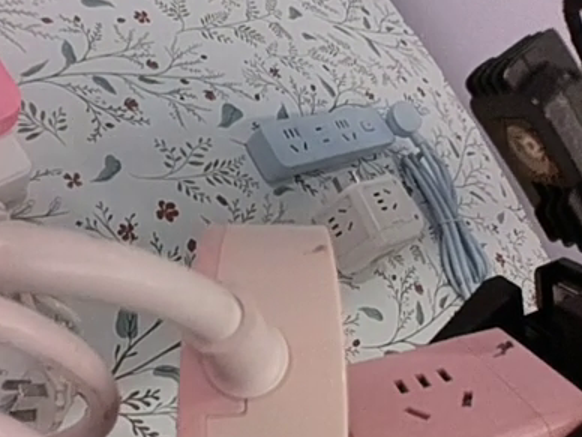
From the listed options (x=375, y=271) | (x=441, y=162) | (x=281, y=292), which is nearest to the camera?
(x=281, y=292)

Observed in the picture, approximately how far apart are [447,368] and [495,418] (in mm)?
27

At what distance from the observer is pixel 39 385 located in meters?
0.243

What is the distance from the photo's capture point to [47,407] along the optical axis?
239 millimetres

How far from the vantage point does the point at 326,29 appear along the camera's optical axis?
606mm

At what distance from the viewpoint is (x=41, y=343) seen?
6.8 centimetres

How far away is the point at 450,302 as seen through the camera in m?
0.484

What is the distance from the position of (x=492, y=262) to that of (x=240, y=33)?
1.248 feet

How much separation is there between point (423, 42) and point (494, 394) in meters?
0.817

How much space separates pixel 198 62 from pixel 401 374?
37.3cm

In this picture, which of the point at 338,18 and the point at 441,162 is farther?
the point at 338,18

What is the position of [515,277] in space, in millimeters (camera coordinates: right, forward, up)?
(277, 588, -72)

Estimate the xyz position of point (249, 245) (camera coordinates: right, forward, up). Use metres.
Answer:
(-0.008, 0.101, -0.005)

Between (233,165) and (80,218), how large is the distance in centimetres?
13.8

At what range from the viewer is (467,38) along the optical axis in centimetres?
77.4

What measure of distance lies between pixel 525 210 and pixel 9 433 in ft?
2.436

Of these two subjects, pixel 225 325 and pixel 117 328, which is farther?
pixel 117 328

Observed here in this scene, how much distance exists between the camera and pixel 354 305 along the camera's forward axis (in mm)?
406

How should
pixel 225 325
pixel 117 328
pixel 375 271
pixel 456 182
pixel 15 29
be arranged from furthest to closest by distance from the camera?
1. pixel 456 182
2. pixel 375 271
3. pixel 15 29
4. pixel 117 328
5. pixel 225 325

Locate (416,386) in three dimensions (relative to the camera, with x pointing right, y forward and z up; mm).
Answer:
(33, 128, -44)

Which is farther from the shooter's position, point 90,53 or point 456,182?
point 456,182

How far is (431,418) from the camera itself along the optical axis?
0.373ft

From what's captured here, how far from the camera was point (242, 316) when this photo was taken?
0.223 ft
